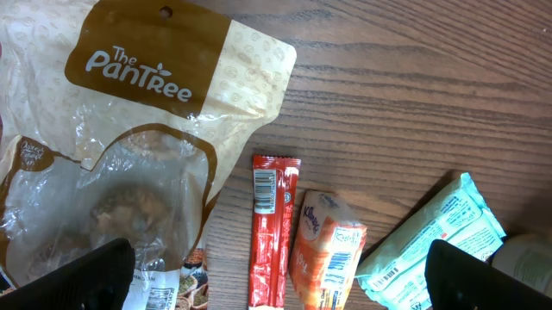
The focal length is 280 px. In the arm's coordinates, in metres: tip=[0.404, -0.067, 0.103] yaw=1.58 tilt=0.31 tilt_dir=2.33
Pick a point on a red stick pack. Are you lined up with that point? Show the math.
Red stick pack: at (274, 169)
Where the gripper would land: (239, 166)
Offset right in the picture ≈ 0.024 m
Offset up in the picture ≈ 0.000 m
Picture right, in the arm's axes = (cos(yaw), sin(yaw)) = (cos(1.58), sin(1.58)) = (-0.009, 1.000)
Picture up, in the arm's axes = (-sin(yaw), cos(yaw)) = (-1.000, -0.009)
Move = offset right · picture right + offset up · picture up = 0.024 · (-0.009, 1.000) + 0.000 · (-1.000, -0.009) = (0.000, 0.024) m
Target = tip + move = (0.404, -0.067) + (0.000, 0.024) = (0.404, -0.043) m
Length of the move = √(0.000² + 0.024²) = 0.024 m
Lined up (within 0.02 m)? 0.024 ≥ 0.02, so no
